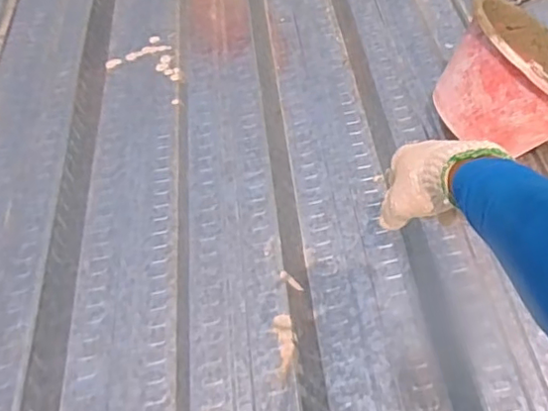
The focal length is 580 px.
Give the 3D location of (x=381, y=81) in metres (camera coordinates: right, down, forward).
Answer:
(0.184, -0.211, 0.953)

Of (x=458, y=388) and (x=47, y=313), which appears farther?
(x=47, y=313)

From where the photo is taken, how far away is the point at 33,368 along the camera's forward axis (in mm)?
769

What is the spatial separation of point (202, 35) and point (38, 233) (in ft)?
1.593

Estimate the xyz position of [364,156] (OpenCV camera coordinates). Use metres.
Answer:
(0.149, -0.080, 0.923)

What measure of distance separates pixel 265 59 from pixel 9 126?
0.454 m

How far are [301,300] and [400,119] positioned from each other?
13.02 inches

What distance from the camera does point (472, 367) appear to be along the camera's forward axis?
2.131 ft

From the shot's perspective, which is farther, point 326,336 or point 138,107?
point 138,107

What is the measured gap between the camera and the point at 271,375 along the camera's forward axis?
0.698m

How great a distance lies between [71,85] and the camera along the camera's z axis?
1.071 metres

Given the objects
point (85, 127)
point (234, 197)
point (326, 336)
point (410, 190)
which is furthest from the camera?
point (85, 127)

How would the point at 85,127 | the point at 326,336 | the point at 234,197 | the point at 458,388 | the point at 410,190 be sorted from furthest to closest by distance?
the point at 85,127
the point at 234,197
the point at 326,336
the point at 458,388
the point at 410,190

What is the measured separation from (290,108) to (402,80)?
0.204 meters

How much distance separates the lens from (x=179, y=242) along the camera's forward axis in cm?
88.9

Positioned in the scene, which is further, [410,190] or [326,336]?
[326,336]

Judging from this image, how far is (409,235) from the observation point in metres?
0.806

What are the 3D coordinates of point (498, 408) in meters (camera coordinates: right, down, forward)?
(0.246, 0.220, 0.615)

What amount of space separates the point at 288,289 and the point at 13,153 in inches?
21.30

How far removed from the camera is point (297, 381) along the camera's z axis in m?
0.693

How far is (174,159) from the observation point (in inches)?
39.04

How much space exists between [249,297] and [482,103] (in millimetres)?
403

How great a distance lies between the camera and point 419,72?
948mm
